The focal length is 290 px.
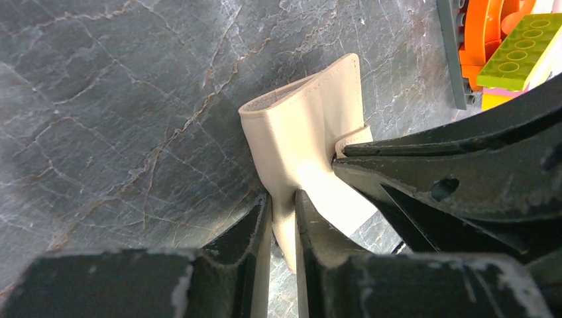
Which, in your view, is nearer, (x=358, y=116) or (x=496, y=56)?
(x=358, y=116)

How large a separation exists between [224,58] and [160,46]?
0.084ft

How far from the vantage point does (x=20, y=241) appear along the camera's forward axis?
0.292 ft

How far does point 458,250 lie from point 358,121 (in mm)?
82

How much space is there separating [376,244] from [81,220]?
229 millimetres

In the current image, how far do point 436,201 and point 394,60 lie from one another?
0.147 m

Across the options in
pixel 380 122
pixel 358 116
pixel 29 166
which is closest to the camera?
pixel 29 166

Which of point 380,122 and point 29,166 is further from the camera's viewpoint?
point 380,122

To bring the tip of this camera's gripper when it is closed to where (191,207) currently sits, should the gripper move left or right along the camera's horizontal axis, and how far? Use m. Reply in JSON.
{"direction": "left", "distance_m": 0.039}

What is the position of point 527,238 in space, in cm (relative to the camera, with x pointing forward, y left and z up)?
(6.3, -5.4, -1.8)

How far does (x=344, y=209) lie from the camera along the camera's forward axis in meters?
0.171

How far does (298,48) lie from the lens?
0.457ft

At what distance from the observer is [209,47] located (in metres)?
0.111

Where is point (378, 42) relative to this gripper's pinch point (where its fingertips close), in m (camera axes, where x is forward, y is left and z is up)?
(0.031, -0.061, 0.093)

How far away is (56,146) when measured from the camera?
0.088 m

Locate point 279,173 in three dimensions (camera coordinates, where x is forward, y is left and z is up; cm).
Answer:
(13.3, 0.3, -0.6)

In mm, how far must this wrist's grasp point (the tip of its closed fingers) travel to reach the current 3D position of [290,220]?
15

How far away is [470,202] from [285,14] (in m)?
0.108

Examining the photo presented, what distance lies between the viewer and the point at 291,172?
135mm

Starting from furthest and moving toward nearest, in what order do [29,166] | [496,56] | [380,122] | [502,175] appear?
[496,56]
[380,122]
[29,166]
[502,175]

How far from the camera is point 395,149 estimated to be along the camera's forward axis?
113 mm

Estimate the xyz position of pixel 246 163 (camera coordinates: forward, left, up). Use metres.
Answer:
(0.138, 0.019, -0.002)

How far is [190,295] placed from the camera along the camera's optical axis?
31mm

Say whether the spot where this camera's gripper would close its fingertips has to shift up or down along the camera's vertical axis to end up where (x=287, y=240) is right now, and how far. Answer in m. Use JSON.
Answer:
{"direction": "down", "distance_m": 0.025}

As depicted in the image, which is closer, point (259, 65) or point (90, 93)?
point (90, 93)

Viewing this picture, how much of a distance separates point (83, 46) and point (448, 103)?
0.964ft

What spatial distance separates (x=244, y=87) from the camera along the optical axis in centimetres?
12.6
